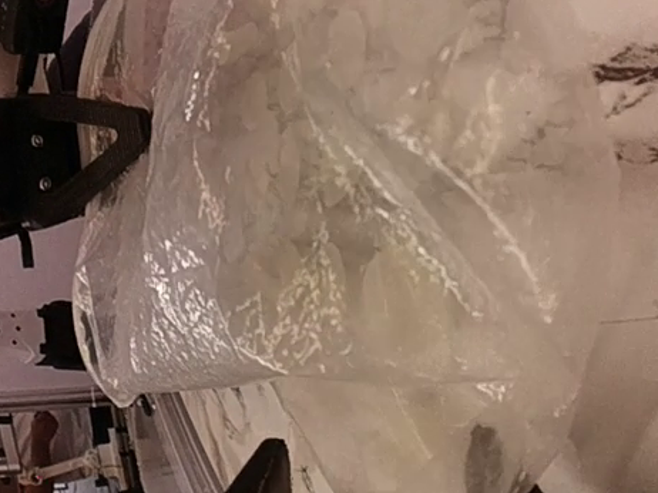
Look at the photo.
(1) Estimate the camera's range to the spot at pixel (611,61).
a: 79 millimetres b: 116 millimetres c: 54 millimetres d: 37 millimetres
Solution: a: 79 millimetres
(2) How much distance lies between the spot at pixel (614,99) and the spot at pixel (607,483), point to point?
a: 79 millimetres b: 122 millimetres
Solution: a: 79 millimetres
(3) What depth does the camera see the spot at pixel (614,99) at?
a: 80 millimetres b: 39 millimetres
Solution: a: 80 millimetres
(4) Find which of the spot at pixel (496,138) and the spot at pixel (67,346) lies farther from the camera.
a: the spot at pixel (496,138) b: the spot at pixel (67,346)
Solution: b: the spot at pixel (67,346)
